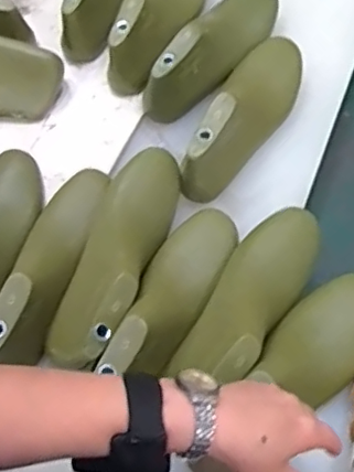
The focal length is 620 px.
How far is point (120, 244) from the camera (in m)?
0.585
